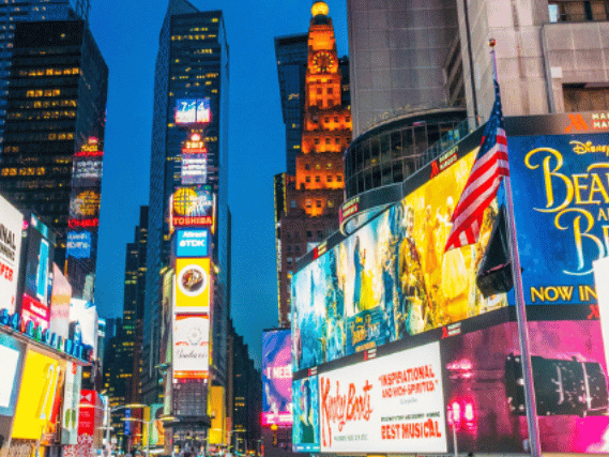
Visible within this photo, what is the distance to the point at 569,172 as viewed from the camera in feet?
124

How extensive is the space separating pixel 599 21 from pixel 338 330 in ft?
69.6

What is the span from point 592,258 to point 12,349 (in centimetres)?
2810

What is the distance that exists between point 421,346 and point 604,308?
17481 mm

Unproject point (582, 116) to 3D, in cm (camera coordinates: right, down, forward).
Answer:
(1160, -478, 3890)

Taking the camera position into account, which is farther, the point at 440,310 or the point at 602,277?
the point at 440,310

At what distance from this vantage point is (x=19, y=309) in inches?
1934

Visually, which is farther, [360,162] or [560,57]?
[360,162]

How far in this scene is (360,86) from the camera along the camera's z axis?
6888 centimetres

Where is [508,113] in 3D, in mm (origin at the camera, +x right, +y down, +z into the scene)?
(9401, -5403, 42673)

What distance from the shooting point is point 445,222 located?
40.0 m

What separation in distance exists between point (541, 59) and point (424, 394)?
56.1ft

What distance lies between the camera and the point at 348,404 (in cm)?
4925

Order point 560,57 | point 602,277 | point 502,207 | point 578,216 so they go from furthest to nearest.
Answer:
point 560,57 → point 578,216 → point 602,277 → point 502,207

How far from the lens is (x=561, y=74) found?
1703 inches

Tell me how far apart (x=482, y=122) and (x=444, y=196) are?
768 cm

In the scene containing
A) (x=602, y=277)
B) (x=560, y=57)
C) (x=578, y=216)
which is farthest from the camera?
(x=560, y=57)

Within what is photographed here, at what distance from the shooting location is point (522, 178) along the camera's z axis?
37.5 meters

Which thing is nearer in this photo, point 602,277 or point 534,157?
point 602,277

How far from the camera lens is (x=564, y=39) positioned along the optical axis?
44133 mm

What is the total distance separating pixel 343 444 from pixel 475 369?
14.4 metres

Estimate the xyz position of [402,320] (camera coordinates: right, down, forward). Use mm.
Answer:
(4615, 4526, 43675)

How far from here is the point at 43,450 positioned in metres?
53.4
